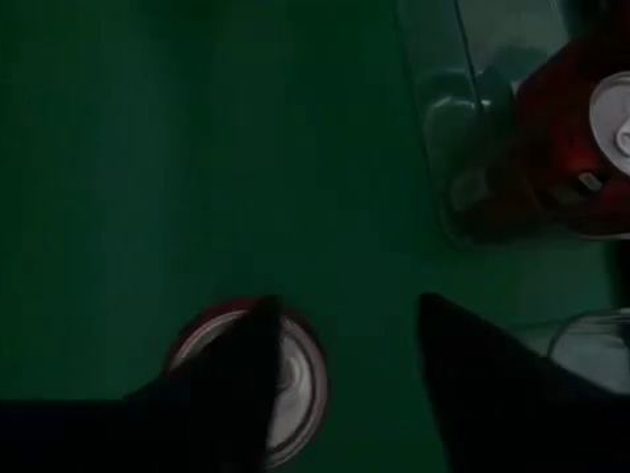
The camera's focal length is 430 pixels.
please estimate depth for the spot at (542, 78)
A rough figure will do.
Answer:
31 cm
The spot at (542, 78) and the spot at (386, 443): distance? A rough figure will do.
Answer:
27 cm
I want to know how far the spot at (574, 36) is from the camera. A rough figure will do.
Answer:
37 cm
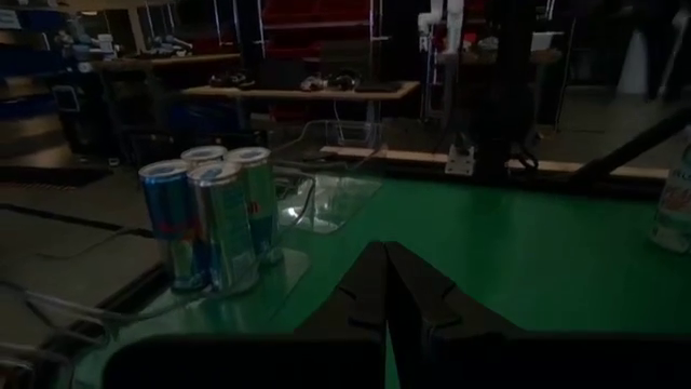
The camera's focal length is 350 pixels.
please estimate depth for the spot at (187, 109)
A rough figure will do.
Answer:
304 cm
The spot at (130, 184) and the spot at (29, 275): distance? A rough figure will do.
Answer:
124 cm
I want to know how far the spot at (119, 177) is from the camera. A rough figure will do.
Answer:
305 cm
